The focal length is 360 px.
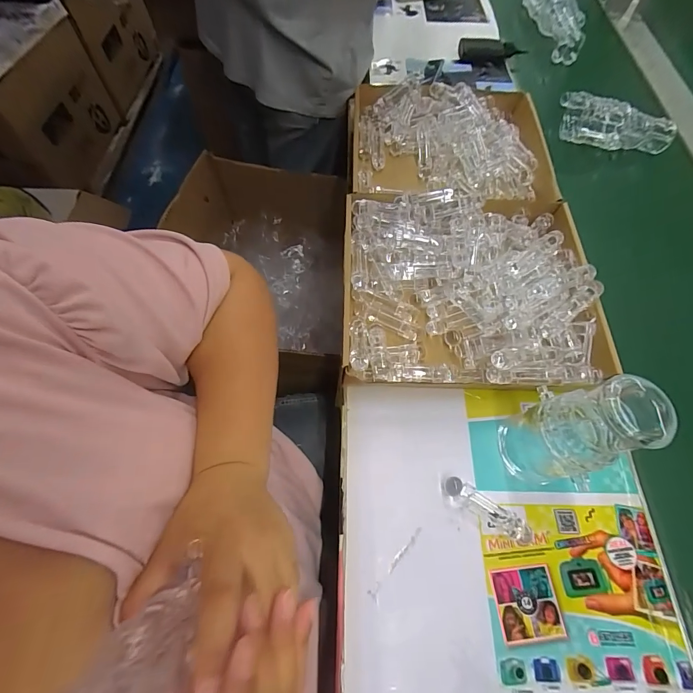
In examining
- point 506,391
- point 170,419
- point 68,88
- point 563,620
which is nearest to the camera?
point 170,419

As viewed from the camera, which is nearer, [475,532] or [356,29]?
[475,532]

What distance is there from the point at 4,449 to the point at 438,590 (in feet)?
1.21

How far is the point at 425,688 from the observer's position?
32.6 centimetres

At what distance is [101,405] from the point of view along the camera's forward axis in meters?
0.23

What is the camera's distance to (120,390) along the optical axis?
0.24 meters

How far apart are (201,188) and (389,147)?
42.9 cm

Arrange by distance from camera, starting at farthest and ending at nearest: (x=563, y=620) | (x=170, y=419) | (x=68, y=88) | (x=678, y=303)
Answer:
(x=68, y=88) → (x=678, y=303) → (x=563, y=620) → (x=170, y=419)

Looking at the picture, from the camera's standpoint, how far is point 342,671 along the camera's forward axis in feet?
1.08

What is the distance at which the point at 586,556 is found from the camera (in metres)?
0.37

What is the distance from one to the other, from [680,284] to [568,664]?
0.69 meters

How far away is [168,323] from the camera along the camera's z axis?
0.898 ft

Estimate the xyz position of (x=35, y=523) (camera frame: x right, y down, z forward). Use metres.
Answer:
(-0.157, 0.089, 0.182)

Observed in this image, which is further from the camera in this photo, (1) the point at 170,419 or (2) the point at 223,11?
(2) the point at 223,11

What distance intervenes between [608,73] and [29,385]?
1148mm

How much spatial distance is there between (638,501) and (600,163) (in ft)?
1.99

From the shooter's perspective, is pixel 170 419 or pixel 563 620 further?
pixel 563 620

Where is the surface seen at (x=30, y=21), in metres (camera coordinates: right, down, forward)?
(-1.055, -1.086, 1.201)

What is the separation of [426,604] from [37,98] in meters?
1.92

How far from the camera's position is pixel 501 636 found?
344 millimetres

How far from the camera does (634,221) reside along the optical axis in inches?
26.98

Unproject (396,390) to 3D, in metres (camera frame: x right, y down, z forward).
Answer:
(0.063, 0.055, 0.449)

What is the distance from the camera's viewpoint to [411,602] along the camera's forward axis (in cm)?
35.1
